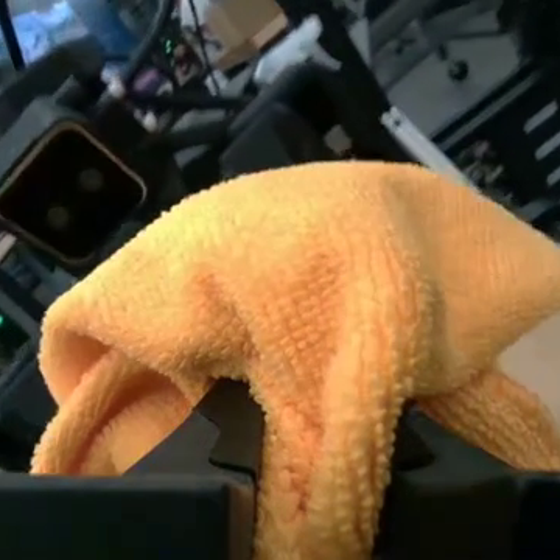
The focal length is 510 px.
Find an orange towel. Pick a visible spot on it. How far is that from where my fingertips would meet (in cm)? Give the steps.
Where the fingertips would meet: pixel (296, 373), depth ≈ 11.0 cm
Orange towel: pixel (336, 282), depth ≈ 8.3 cm
Forward = object depth − fingertip depth = 8.3 − 11.0 = -2.7 cm
Right of the fingertips ≈ 0.4 cm
Down from the fingertips ≈ -2.0 cm
Straight-line distance = √(forward² + right² + down²) = √((-2.7)² + 0.4² + (-2.0)²) = 3.4 cm
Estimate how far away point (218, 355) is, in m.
0.09
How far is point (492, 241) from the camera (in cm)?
10.4
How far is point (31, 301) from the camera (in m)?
4.40
